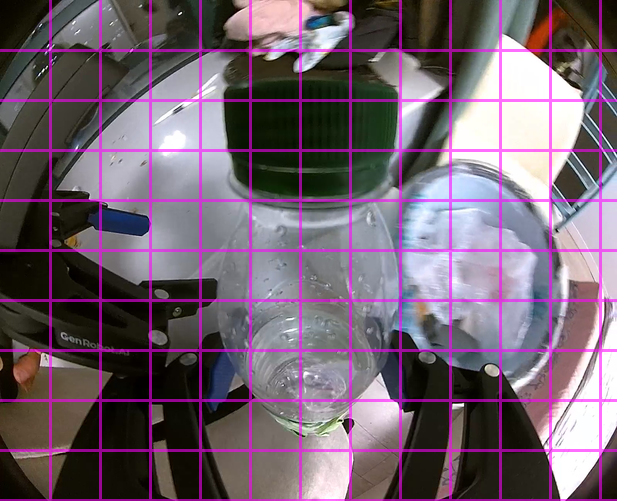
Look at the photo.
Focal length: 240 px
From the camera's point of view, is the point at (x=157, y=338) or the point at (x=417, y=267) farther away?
The point at (x=417, y=267).
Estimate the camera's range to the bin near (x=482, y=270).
Roughly 20.3 centimeters.
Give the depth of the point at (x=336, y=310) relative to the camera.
Roughly 7.9 centimeters.
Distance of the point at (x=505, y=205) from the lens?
Roughly 21.6 centimeters.
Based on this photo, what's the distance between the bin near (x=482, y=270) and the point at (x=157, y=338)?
Roughly 27.7 centimeters.
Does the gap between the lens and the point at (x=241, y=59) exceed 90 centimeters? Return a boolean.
False
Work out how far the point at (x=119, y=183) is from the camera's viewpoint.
Roughly 39.9 centimeters.
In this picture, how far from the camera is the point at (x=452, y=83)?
Roughly 40.1 centimeters.
